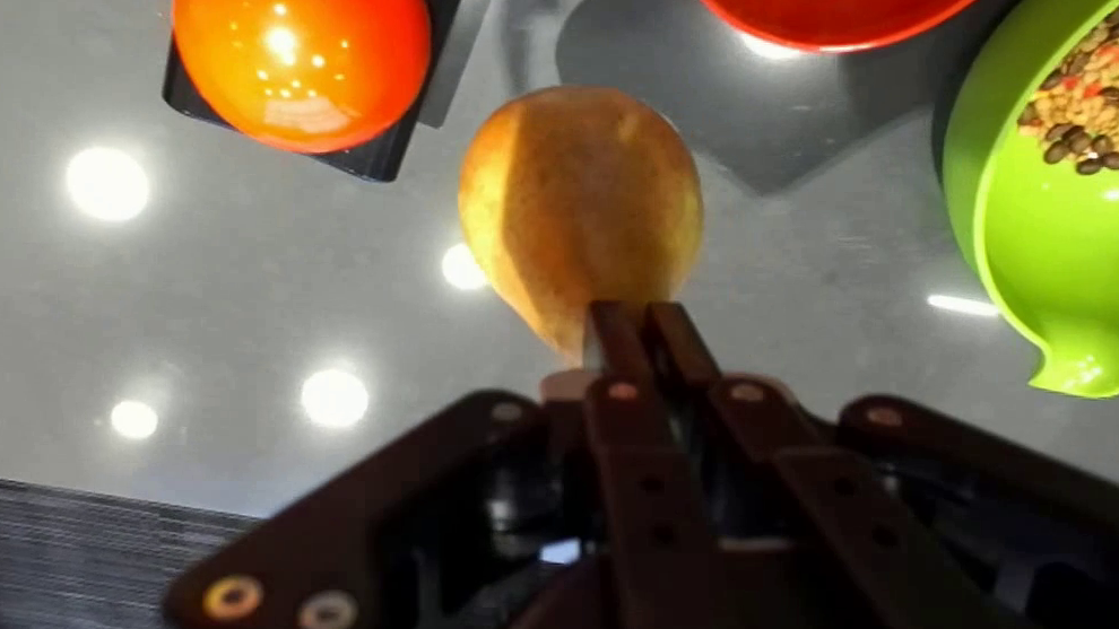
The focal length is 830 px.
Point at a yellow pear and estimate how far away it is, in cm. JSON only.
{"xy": [579, 198], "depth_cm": 18.1}
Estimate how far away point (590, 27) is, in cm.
36.8
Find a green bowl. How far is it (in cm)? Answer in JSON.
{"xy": [1086, 249], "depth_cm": 38.3}
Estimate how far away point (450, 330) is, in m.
0.469
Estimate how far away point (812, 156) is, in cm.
39.4
